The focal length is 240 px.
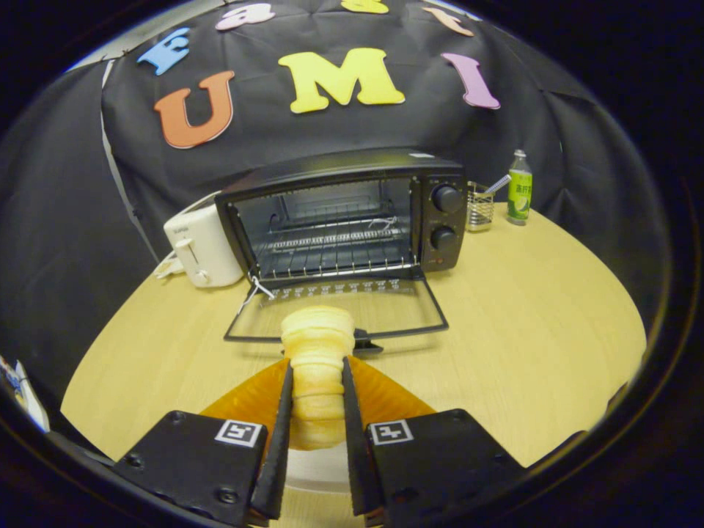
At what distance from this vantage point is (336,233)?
0.424 m

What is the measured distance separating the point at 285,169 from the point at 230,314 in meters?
0.272

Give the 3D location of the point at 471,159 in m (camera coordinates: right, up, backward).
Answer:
(0.405, 0.390, -0.645)

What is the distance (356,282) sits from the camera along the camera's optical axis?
1.168 feet

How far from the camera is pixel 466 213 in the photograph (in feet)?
0.931

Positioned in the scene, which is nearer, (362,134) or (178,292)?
(178,292)

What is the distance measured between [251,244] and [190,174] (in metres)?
0.548

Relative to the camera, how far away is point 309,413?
0.315ft

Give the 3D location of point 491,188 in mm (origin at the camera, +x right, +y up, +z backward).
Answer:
(293, 179, -411)

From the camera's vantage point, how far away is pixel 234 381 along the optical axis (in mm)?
223

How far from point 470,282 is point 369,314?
0.170m

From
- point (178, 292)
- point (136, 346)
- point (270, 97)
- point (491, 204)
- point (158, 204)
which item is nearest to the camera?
point (136, 346)

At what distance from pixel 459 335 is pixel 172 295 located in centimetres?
49.5

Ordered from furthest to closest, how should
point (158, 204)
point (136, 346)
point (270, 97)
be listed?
point (158, 204) → point (270, 97) → point (136, 346)

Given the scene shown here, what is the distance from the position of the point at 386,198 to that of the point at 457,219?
0.687 ft

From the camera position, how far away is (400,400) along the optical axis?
92 millimetres

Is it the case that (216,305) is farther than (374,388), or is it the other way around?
(216,305)

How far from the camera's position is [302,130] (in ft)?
1.880

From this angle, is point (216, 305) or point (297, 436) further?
point (216, 305)

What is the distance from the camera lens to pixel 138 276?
643 millimetres

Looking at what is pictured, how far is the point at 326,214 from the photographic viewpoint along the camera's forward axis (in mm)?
503

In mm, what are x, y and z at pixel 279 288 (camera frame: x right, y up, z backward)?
(-110, -43, -351)

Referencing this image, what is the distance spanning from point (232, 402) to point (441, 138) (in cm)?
80.5
